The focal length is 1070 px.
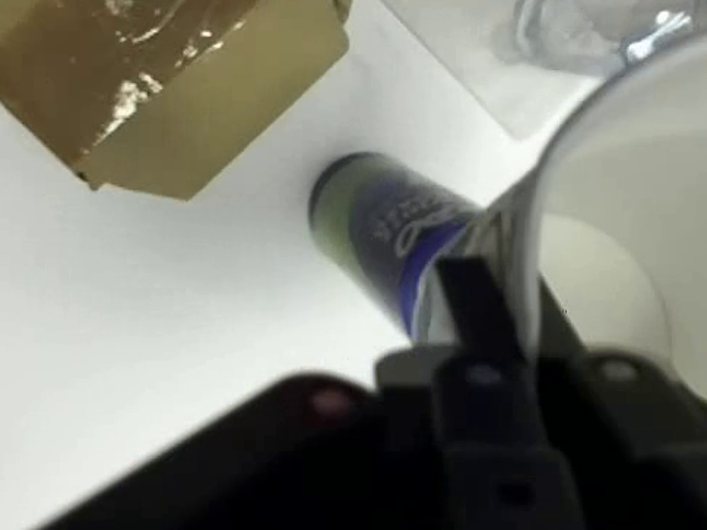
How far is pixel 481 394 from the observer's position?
0.409ft

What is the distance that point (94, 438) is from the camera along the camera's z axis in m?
0.466

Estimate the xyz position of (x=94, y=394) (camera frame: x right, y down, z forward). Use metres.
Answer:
(-0.112, 0.056, 0.461)

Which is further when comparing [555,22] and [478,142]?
[478,142]

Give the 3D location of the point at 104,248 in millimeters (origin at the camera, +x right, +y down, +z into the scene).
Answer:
(-105, -7, 443)

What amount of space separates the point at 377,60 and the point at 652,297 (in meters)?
0.238

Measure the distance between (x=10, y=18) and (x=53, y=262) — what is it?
11.6cm

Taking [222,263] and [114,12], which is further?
[222,263]

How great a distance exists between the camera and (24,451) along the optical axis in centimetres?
46.0

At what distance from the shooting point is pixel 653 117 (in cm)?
18.9

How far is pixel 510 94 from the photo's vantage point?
1.540 ft

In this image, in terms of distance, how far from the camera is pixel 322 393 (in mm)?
121

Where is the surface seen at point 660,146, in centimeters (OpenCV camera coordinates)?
(5.7, -2.2, 20.2)

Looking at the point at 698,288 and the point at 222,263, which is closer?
the point at 698,288

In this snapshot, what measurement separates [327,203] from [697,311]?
227 mm

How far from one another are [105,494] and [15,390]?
36.8 cm

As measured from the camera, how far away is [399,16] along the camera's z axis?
44.8 cm

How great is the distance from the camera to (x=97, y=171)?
0.385 metres

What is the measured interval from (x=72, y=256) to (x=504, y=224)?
31.0 cm

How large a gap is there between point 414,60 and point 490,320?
323mm

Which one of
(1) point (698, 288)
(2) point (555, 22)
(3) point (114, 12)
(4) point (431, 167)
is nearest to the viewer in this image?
(1) point (698, 288)

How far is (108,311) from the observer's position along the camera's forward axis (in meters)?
0.452

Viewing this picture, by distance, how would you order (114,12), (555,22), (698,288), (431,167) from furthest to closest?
(431,167) > (555,22) > (114,12) > (698,288)
